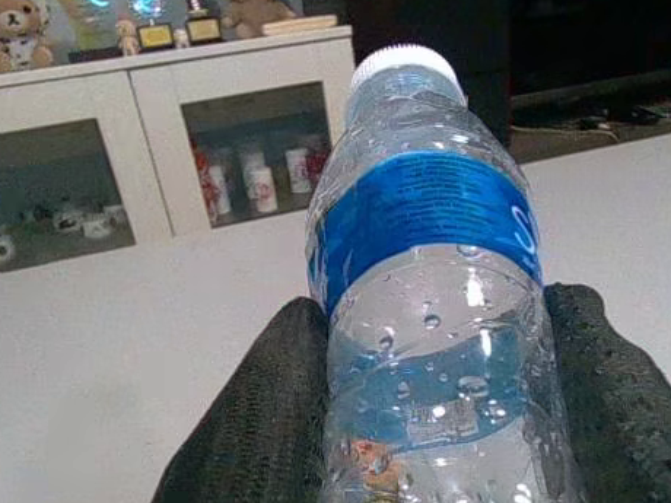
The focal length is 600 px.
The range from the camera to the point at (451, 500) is 6.9 centimetres.
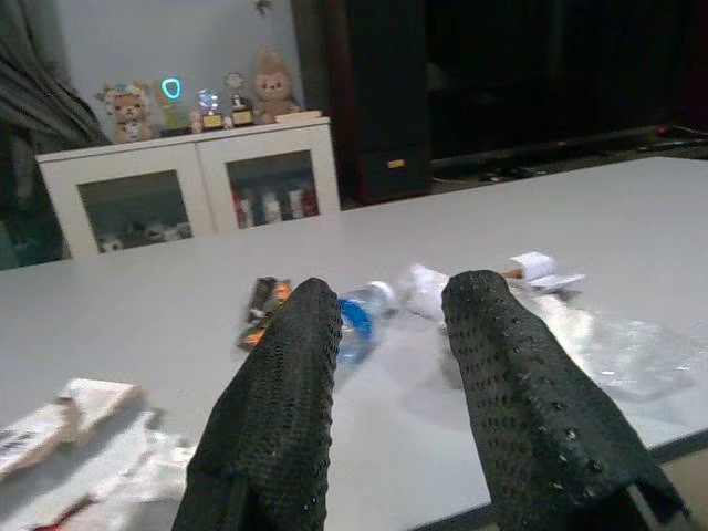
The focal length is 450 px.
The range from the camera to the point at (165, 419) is 34.0 centimetres.
